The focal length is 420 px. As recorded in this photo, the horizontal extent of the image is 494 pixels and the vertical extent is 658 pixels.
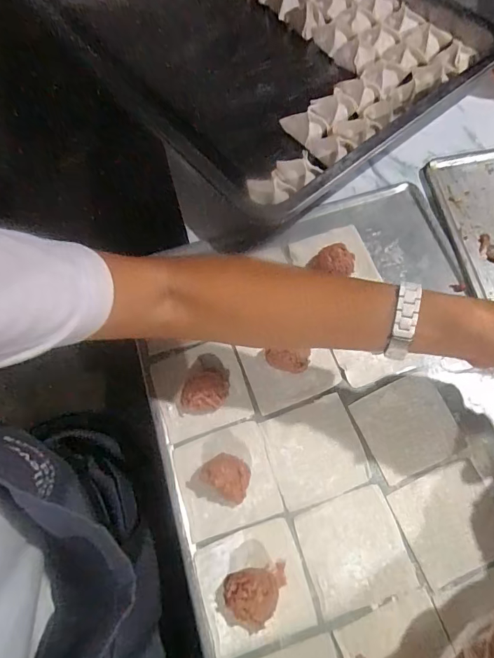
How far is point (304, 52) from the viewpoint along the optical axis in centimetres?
54.9

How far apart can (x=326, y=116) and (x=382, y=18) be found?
165 mm

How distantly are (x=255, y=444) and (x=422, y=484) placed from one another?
0.483 feet

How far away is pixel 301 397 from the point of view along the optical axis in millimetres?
380

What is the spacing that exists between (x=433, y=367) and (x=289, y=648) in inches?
10.02

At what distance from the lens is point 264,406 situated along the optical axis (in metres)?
0.38

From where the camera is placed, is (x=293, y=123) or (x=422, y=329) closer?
(x=422, y=329)

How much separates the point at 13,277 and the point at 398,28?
1.751 feet

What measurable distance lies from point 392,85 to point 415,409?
38.0cm

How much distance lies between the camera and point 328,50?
518mm

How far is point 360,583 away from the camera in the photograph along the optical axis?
31.7 cm

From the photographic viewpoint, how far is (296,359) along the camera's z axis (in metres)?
0.38

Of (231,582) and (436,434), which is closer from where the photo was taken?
(231,582)

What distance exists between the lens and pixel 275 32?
56.7 cm

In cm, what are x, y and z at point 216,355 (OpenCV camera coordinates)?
(-2.3, 2.6, 40.6)

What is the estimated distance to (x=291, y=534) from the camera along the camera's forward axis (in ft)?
1.11

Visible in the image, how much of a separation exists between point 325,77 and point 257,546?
552mm

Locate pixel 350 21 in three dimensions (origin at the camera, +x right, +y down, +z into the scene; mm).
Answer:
(136, -380, 511)

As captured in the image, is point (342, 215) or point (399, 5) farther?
point (399, 5)

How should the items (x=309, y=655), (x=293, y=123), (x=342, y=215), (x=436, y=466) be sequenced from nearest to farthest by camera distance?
(x=309, y=655) → (x=436, y=466) → (x=342, y=215) → (x=293, y=123)

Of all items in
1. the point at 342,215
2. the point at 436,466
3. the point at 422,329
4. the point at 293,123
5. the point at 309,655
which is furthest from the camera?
the point at 293,123

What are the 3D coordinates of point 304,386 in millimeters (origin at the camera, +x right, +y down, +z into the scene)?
(59, 54, 384)

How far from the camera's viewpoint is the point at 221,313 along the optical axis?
0.30 metres
